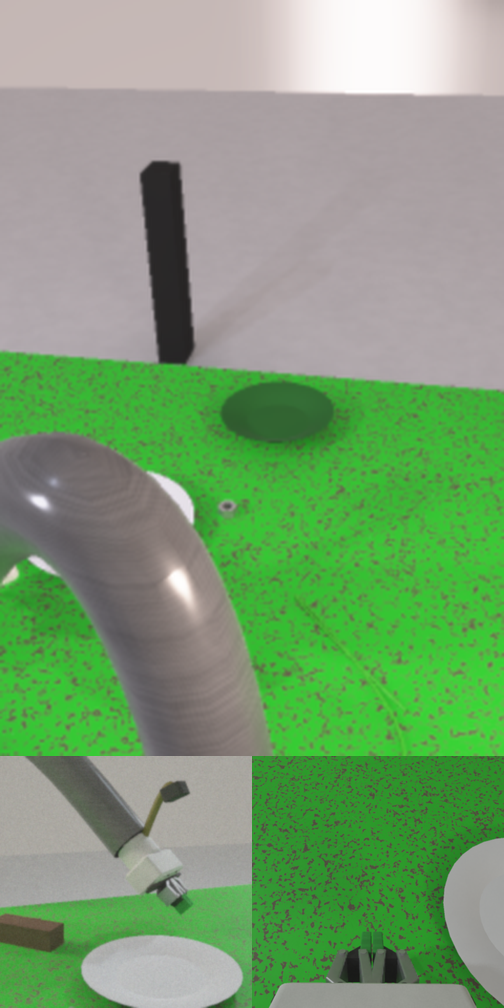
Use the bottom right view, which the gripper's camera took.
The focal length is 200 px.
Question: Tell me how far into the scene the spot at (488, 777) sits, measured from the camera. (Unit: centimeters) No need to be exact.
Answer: From the viewpoint of this photo, the spot at (488, 777) is 33 cm away.

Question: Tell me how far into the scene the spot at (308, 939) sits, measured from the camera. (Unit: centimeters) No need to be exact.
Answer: From the viewpoint of this photo, the spot at (308, 939) is 20 cm away.

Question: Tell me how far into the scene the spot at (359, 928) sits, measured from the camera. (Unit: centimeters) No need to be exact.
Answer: From the viewpoint of this photo, the spot at (359, 928) is 21 cm away.

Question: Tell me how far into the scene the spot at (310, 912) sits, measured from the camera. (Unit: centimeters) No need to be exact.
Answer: From the viewpoint of this photo, the spot at (310, 912) is 22 cm away.

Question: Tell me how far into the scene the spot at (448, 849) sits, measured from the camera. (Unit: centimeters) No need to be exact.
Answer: From the viewpoint of this photo, the spot at (448, 849) is 26 cm away.

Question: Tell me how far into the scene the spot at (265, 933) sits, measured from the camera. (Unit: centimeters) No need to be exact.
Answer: From the viewpoint of this photo, the spot at (265, 933) is 20 cm away.

